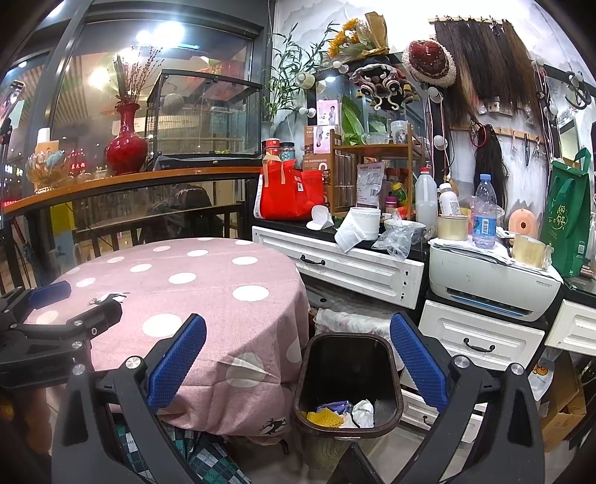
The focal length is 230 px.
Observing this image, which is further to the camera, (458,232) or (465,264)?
(458,232)

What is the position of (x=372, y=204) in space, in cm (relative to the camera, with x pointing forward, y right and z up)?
(86.8, 29.3, 18.3)

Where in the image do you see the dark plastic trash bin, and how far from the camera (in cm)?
(348, 350), 57.2 cm

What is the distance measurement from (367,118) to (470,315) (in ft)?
3.369

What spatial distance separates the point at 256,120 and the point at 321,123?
385mm

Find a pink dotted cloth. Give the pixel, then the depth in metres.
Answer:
[194, 283], 0.479 metres

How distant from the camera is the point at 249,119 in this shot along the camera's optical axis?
1180 mm

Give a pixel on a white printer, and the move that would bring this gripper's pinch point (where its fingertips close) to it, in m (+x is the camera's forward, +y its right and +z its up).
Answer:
(492, 287), offset (0.288, 0.485, -0.056)

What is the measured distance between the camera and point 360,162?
3.354 ft

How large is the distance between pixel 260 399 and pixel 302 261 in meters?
0.588

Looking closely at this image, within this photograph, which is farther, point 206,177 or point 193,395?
point 206,177

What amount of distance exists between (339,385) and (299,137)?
52.46 inches

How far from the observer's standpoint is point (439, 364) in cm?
6.5

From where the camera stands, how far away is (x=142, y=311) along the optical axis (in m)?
0.345

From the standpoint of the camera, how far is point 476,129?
0.620 m

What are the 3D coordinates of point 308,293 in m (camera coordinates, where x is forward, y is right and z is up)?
(1.044, 0.046, -0.199)

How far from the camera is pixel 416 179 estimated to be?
76.0cm

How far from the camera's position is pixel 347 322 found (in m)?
0.764

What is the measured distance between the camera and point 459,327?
0.526 metres

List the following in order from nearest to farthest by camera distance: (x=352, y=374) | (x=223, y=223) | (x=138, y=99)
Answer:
(x=352, y=374) < (x=138, y=99) < (x=223, y=223)
